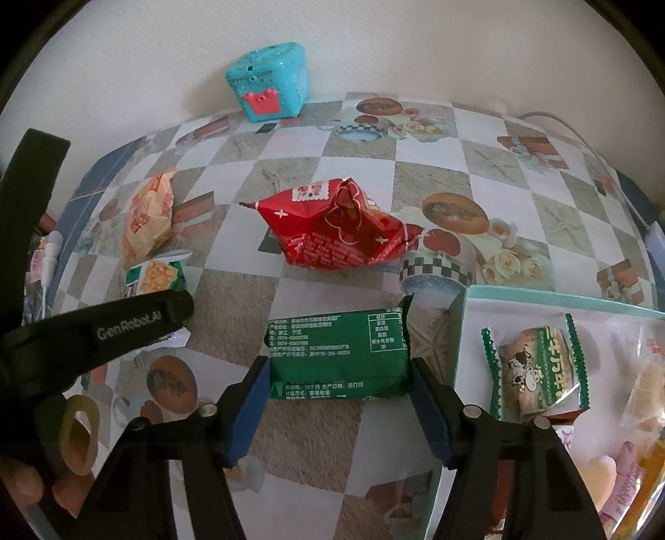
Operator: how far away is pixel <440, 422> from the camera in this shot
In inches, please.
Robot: 2.7 inches
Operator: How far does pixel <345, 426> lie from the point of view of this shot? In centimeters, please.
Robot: 12.7 centimeters
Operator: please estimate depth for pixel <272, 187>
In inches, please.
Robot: 8.0 inches
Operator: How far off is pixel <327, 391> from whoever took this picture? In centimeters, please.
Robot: 11.1 centimeters
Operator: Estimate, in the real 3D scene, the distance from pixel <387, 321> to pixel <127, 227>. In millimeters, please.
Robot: 223 millimeters
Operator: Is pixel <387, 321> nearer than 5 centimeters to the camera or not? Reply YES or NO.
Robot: NO
